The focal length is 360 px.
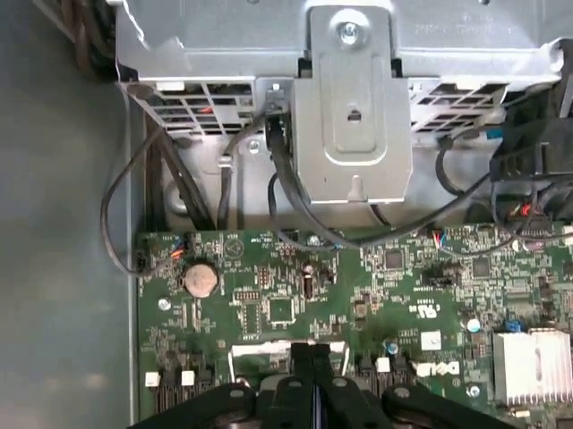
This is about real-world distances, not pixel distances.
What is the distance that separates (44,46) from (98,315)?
0.122 meters

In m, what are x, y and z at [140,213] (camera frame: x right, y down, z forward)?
(-0.092, -0.003, 0.226)

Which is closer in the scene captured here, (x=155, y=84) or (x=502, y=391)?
(x=155, y=84)

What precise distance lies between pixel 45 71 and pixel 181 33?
0.180 feet

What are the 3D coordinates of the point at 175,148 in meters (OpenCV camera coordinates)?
(-0.070, -0.045, 0.230)

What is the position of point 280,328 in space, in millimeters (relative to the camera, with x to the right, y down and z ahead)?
(-2, 69, 223)

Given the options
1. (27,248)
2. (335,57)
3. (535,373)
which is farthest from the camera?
(535,373)

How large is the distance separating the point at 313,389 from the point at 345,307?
121mm

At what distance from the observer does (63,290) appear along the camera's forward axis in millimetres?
145

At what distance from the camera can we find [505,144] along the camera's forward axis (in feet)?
0.595

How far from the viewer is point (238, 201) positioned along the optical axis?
0.239 meters

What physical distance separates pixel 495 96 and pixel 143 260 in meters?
0.210

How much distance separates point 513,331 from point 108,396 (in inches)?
9.50

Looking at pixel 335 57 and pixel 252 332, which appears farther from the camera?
pixel 252 332

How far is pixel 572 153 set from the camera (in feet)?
0.518

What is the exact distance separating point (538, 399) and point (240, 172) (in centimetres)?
23.8

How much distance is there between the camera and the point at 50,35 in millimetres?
141

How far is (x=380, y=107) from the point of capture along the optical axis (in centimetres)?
14.7

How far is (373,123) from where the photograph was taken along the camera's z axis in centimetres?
14.7

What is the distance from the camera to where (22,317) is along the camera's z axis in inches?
4.75

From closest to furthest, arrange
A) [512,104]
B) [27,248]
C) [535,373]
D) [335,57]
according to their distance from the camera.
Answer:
[27,248] < [335,57] < [512,104] < [535,373]

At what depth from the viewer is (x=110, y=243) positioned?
0.595 ft

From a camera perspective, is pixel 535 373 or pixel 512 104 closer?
pixel 512 104
